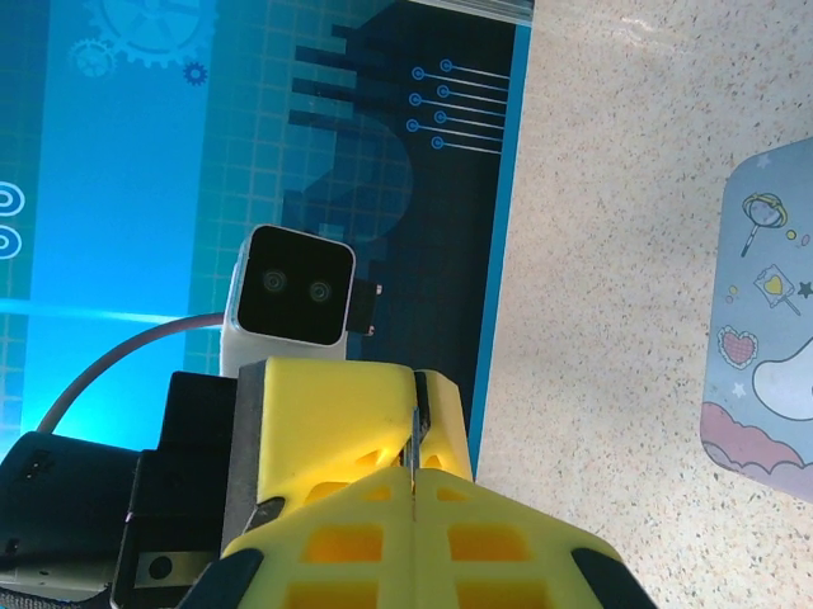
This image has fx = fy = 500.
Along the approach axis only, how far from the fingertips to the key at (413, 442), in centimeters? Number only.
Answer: 1.2
